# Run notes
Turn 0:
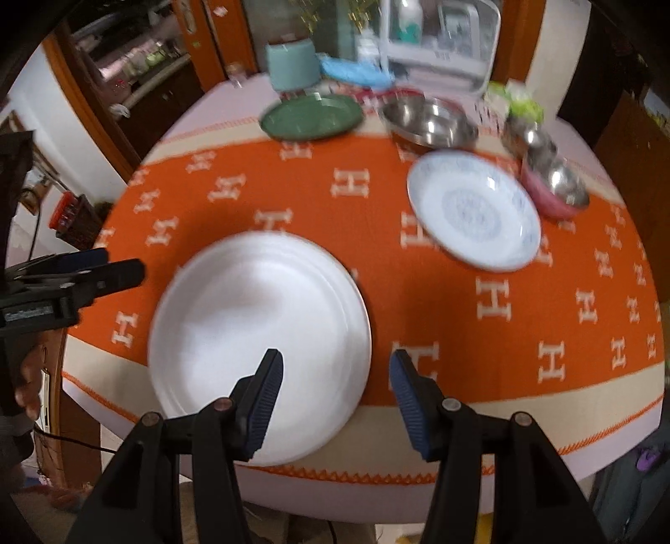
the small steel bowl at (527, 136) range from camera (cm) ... 30.2
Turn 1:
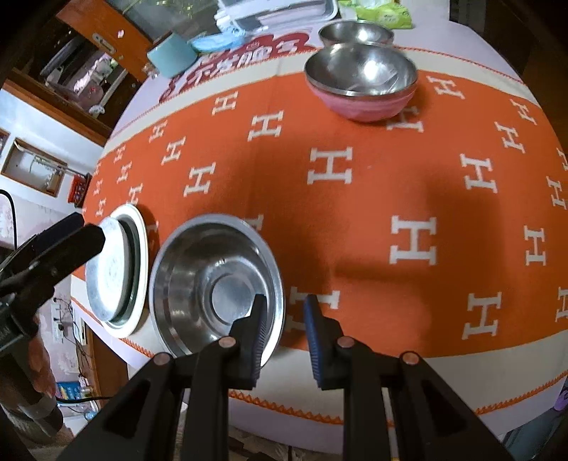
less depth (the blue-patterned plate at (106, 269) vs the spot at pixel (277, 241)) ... spot at pixel (277, 241)
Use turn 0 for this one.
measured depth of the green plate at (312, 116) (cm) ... 37.9
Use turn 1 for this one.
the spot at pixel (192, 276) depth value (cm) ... 22.2
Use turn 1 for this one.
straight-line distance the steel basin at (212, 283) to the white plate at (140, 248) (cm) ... 13.4
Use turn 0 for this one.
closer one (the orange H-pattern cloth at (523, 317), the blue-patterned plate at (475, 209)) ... orange H-pattern cloth
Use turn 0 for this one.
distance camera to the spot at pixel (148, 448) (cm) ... 4.8
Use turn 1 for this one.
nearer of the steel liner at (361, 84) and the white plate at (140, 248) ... steel liner
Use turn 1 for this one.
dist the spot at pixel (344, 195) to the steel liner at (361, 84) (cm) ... 14.0
